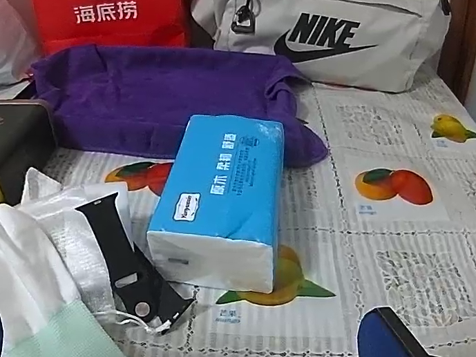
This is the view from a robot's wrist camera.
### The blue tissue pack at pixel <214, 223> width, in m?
About 0.086m, judging by the image.

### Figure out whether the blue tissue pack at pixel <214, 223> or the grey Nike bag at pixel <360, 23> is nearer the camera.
The blue tissue pack sits closer.

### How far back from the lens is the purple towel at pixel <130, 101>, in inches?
It's about 21.2in away.

